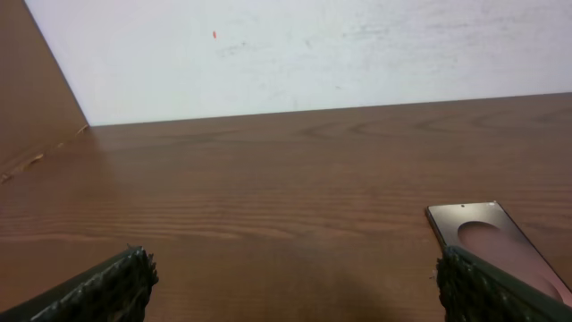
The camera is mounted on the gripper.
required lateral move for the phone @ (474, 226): Right
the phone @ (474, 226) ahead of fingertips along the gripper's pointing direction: 172 millimeters
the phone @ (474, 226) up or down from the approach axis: Down
